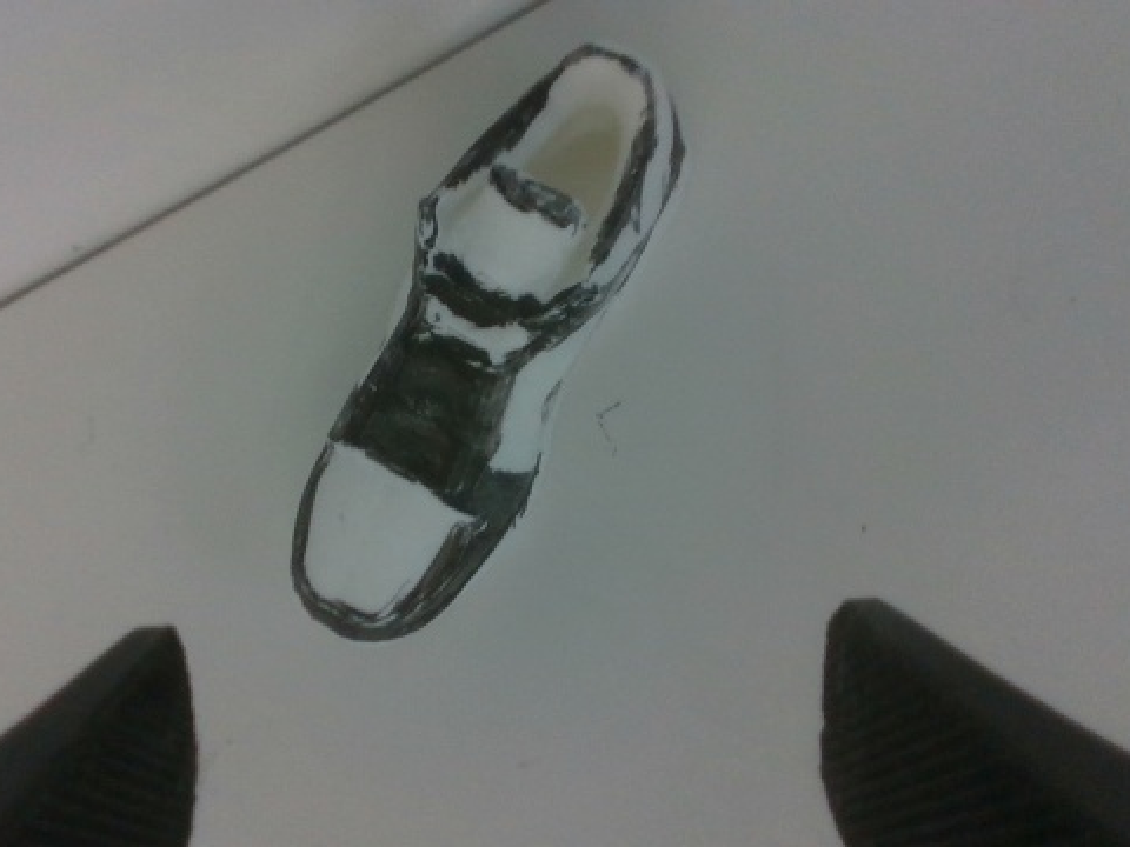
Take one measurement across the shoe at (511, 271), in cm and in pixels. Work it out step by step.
Physical size ≈ 16.2 cm
Edge pixels: (342, 634), (614, 52)
Size in the image = √((614 − 342)² + (634 − 52)²) = 642 px
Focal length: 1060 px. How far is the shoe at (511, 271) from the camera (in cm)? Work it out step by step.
Depth = focal length × physical size ÷ size in the image = 1060 × 16.2 ÷ 642 = 26.7 cm
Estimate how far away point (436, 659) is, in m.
0.304
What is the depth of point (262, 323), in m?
0.328
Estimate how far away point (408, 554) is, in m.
0.267
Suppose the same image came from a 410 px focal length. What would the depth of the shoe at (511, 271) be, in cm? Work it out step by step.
Depth = focal length × physical size ÷ size in the image = 410 × 16.2 ÷ 642 = 10.3 cm
